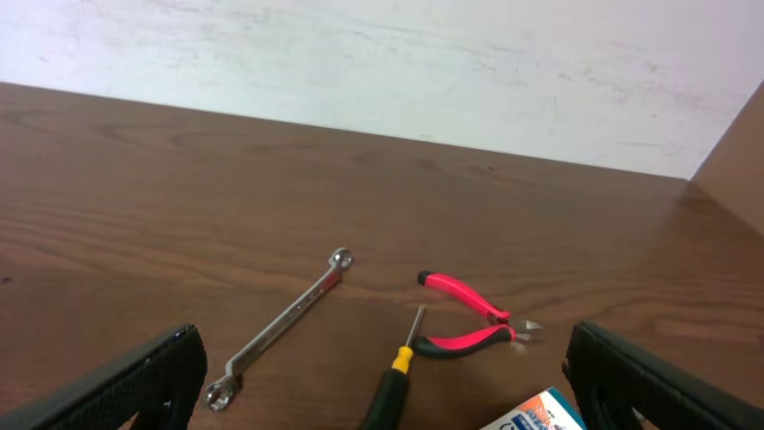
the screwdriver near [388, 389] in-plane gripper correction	Right by 0.6 centimetres, then down by 12.9 centimetres
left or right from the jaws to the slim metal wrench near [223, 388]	Left
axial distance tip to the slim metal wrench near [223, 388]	9.8 centimetres
